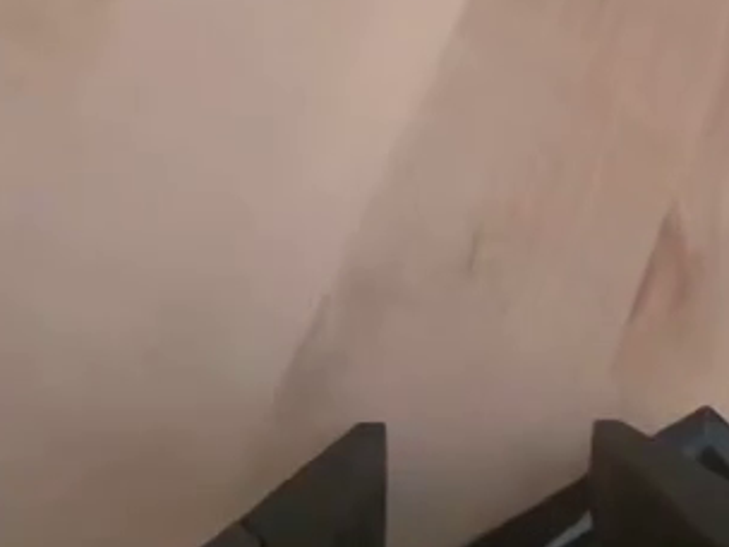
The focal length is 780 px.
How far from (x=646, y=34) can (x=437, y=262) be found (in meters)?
0.059

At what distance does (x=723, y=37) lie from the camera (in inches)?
5.52

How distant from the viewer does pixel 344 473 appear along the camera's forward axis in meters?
0.084

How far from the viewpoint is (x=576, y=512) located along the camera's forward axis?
11.0cm

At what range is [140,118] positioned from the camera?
116 mm

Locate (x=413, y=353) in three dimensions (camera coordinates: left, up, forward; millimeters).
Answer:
(-8, -12, 116)

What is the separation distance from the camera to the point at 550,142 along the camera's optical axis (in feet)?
0.421

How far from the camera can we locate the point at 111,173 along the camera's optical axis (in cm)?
11.3

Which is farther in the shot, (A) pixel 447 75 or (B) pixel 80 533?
(A) pixel 447 75

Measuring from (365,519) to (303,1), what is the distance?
82 millimetres

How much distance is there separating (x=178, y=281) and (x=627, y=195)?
0.074 meters

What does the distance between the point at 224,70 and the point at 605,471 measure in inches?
3.11

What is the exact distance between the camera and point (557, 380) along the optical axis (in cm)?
11.9

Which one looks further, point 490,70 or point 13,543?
point 490,70

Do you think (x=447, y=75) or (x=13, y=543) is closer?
(x=13, y=543)

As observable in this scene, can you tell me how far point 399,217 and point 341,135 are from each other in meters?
0.015

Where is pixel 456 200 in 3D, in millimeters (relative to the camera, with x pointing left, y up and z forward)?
(-15, 11, 123)

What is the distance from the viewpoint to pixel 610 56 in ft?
0.441

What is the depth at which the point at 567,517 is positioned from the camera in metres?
0.110

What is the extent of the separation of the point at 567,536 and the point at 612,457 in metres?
0.023

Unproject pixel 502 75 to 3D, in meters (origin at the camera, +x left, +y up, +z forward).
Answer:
(-0.023, 0.032, 0.129)
